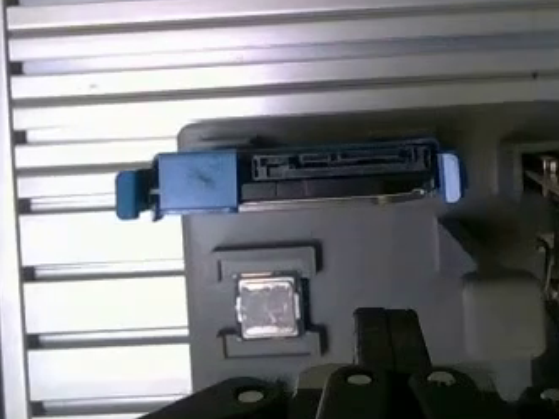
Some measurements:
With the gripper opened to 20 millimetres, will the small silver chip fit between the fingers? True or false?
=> False
